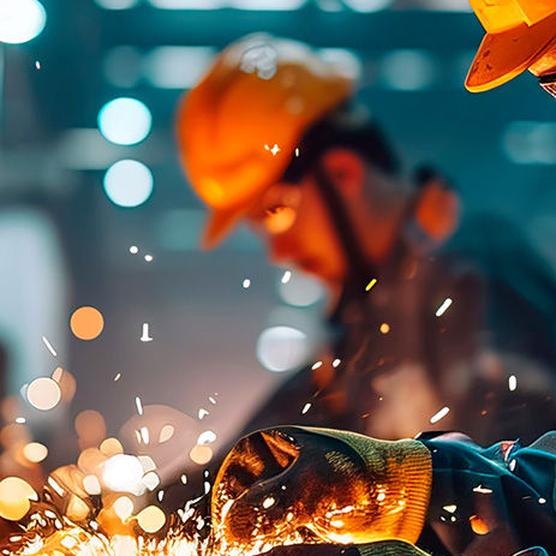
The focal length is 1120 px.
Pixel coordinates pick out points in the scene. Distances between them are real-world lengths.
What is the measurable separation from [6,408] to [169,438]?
197 cm

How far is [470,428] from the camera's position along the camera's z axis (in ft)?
12.2

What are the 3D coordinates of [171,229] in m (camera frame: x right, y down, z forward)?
(-1.06, -0.48, 11.03)

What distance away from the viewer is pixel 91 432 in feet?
26.2

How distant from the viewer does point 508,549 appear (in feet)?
5.64

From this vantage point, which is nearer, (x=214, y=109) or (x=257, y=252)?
(x=214, y=109)

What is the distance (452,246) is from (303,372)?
2.25ft

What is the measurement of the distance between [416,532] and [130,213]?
26.8 ft

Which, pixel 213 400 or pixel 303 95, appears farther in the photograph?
pixel 213 400

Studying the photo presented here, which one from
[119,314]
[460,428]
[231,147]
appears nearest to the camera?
[460,428]

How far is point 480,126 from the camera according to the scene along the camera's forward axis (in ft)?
30.6

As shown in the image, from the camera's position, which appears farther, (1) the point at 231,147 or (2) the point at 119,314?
(2) the point at 119,314

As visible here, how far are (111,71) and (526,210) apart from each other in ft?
12.9

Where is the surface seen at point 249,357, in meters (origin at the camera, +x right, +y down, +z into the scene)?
(-0.25, 0.69, 9.87)

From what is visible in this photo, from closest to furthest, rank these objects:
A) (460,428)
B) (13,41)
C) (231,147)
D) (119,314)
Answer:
1. (460,428)
2. (231,147)
3. (13,41)
4. (119,314)

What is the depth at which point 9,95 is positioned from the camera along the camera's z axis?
8.07 metres

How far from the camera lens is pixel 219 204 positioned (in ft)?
15.5

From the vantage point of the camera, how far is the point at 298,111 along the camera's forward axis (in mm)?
4562

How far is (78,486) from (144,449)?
4793mm

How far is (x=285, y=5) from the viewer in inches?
325

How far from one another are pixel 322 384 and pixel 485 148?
596 cm

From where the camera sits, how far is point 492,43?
67.6 inches

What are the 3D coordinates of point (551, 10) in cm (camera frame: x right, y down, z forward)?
(39, -38, 158)
